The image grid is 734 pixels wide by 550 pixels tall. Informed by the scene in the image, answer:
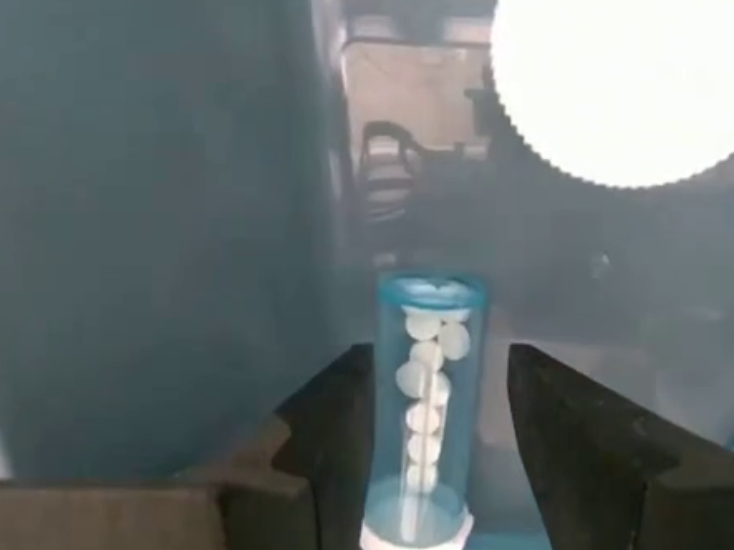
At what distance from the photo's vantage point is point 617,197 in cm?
10.8

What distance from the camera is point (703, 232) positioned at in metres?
0.106

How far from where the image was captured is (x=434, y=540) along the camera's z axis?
11.5cm

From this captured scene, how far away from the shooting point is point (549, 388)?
0.269 feet

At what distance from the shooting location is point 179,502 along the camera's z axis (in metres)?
0.036

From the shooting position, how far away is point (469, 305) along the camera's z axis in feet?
0.363

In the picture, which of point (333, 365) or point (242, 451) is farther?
point (333, 365)

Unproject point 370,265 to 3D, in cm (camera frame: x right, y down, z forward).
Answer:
(0.1, -0.2, 12.6)

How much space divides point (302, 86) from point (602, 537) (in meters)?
0.095

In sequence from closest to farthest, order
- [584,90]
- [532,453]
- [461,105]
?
[584,90] < [532,453] < [461,105]

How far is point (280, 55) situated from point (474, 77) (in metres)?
0.039

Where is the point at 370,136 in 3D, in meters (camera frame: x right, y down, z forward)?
(0.001, -0.030, 0.117)

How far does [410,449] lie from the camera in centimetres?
11.7

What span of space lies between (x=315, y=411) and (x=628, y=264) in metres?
0.076

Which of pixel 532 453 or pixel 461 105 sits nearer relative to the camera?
pixel 532 453

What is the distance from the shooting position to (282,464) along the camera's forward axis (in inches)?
2.42

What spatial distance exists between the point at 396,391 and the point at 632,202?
63mm
